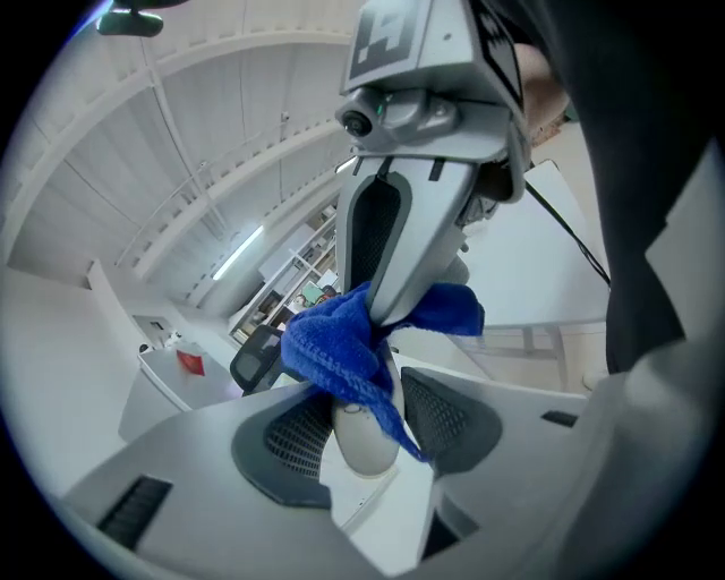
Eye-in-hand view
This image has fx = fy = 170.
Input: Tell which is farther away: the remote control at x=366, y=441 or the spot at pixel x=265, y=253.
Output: The spot at pixel x=265, y=253.
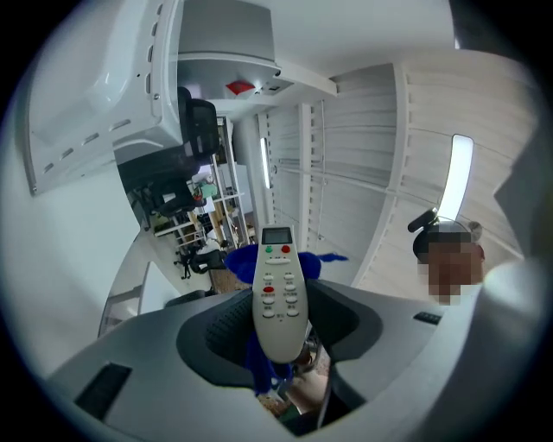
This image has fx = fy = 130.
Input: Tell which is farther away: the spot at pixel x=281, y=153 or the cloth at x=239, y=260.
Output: The spot at pixel x=281, y=153.
